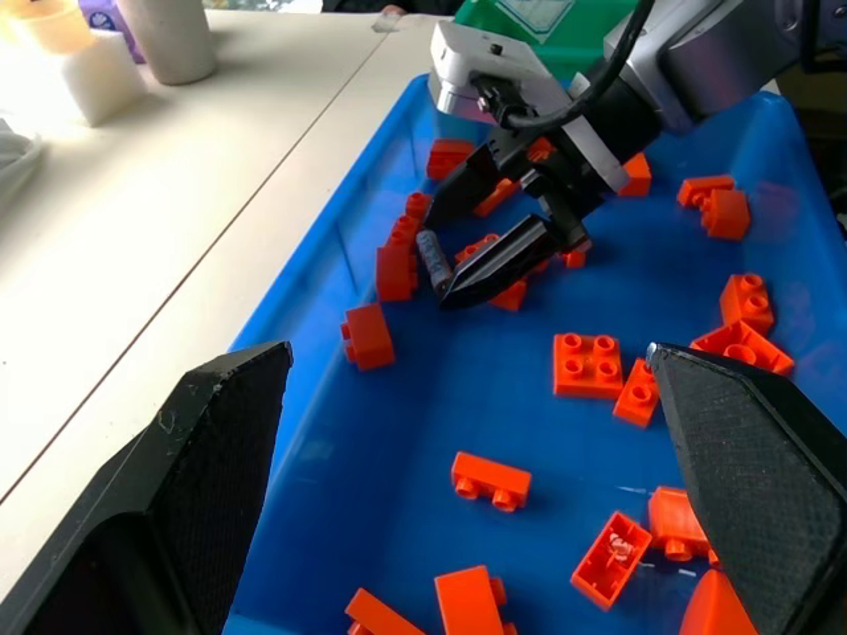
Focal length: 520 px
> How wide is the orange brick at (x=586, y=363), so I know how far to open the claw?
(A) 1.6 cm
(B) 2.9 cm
B
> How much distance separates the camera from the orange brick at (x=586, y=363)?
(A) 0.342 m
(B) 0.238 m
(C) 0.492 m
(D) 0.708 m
B
